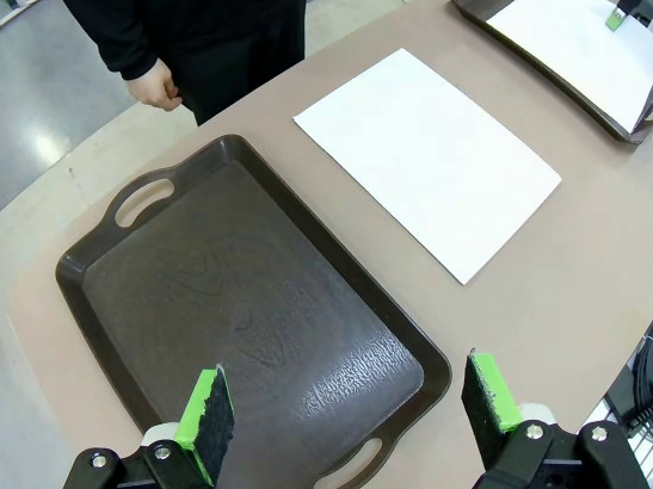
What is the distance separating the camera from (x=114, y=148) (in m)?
1.618

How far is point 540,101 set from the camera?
56.0cm

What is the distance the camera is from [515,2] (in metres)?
0.639

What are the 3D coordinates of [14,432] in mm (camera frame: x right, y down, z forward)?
(-1147, 706, 1187)

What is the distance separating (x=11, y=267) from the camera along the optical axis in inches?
56.08

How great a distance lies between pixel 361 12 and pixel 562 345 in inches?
75.49

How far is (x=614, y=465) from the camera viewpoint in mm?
73

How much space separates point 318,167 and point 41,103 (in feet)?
6.502

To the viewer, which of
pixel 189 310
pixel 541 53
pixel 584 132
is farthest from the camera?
pixel 541 53

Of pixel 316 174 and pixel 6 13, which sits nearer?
pixel 316 174

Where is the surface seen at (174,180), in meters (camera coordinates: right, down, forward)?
(-0.185, -0.078, 0.501)

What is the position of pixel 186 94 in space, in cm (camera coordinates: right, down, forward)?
(-28.4, -30.4, 81.0)

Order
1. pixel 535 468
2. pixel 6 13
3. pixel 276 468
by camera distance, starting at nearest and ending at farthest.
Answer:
pixel 535 468 < pixel 276 468 < pixel 6 13

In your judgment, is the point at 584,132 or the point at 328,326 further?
the point at 584,132

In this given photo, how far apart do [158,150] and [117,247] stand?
4.120 feet

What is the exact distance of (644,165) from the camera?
0.523m

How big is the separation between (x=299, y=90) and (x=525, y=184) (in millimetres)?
329

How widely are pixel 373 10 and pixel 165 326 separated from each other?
6.388ft

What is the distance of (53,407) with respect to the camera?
0.417m

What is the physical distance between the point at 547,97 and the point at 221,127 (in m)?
0.477

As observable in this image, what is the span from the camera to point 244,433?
0.406 metres

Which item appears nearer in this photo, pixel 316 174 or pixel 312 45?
pixel 316 174

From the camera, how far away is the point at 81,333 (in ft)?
1.479
